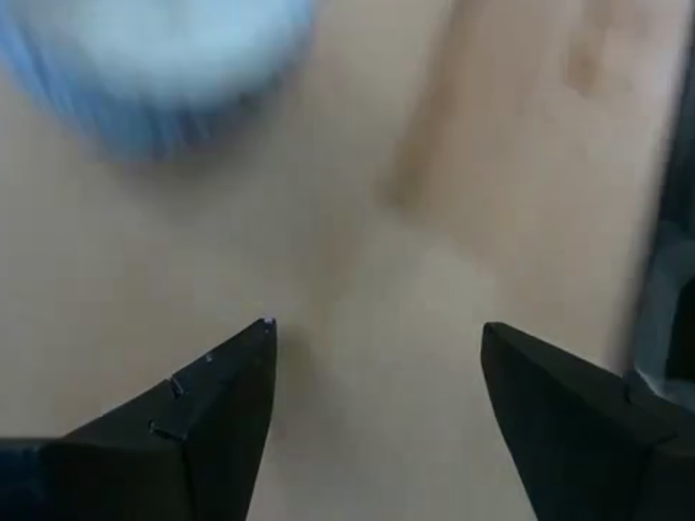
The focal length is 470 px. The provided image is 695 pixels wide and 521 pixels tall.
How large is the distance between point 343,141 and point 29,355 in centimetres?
8.5

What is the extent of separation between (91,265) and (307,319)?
0.160 feet

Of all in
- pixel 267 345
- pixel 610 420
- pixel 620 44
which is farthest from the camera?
pixel 620 44

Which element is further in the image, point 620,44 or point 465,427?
point 620,44

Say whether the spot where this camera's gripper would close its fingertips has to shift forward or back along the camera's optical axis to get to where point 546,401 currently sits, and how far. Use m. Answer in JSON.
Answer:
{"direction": "back", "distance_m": 0.032}

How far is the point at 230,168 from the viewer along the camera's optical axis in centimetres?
11.1

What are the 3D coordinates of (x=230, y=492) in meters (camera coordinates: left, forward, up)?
(0.019, 0.074, -0.037)

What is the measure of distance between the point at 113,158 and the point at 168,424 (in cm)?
6.7

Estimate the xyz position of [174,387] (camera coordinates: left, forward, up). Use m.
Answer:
(0.026, 0.071, -0.019)

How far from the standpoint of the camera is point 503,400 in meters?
0.093

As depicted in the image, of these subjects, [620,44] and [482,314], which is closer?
[482,314]

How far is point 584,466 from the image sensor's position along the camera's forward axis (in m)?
0.069

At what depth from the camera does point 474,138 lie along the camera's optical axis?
0.452ft

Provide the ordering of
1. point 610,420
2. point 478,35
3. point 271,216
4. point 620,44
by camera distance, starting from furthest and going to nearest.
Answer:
point 620,44, point 478,35, point 271,216, point 610,420

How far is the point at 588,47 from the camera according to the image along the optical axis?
15.9 centimetres

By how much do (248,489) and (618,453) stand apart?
60 millimetres

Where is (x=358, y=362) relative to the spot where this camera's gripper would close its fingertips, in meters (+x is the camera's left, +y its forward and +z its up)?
(0.005, 0.008, -0.005)

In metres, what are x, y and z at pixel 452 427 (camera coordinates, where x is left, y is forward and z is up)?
(-0.028, 0.125, -0.045)

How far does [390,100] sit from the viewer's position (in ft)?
0.423

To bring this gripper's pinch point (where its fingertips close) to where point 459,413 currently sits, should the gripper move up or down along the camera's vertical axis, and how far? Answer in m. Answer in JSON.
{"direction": "down", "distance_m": 0.021}

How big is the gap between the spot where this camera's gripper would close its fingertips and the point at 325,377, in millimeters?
16

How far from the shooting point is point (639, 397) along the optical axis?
69mm

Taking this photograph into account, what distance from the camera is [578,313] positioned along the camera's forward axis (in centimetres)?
14.5

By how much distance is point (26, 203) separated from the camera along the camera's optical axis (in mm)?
94

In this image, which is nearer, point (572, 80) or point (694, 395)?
point (694, 395)

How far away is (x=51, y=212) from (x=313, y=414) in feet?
0.240

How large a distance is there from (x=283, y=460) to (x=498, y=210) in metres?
0.090
